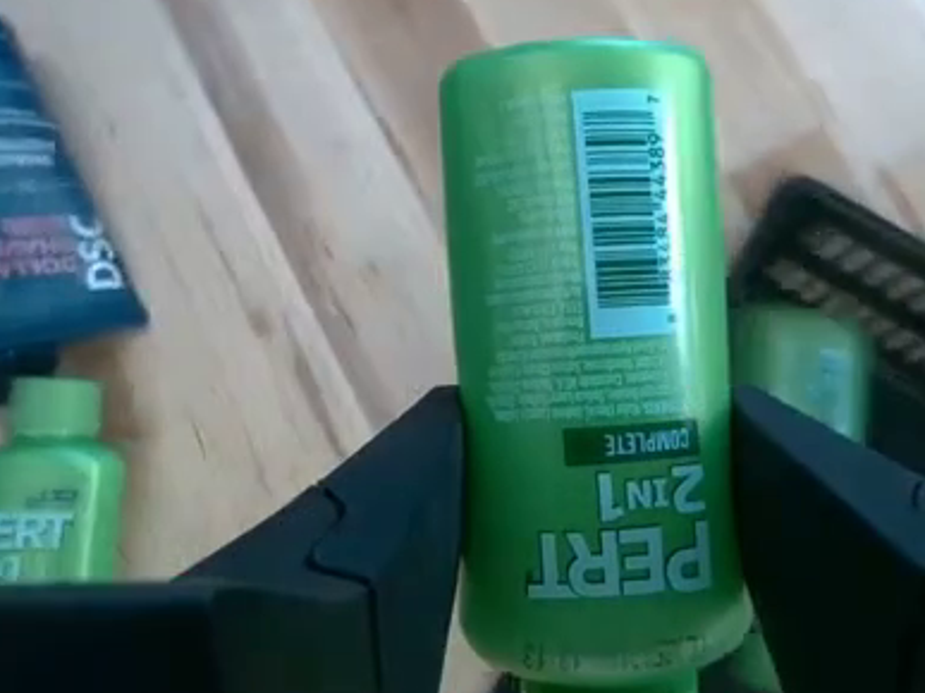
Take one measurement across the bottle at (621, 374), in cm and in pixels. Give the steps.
Real span ≈ 3.3 cm
Opposite edges: (461, 382), (730, 370)
Span in pixels = √((730 - 461)² + (382 - 370)²) = 269 px
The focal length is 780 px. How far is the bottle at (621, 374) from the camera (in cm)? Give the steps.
Distance from the camera = focal length · real span / span in pixels = 780 · 3.3 / 269 = 9.6 cm
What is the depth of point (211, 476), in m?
0.222
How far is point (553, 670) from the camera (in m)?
0.086
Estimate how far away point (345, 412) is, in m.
0.227
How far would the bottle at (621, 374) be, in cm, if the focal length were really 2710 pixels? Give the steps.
Distance from the camera = focal length · real span / span in pixels = 2710 · 3.3 / 269 = 33.2 cm
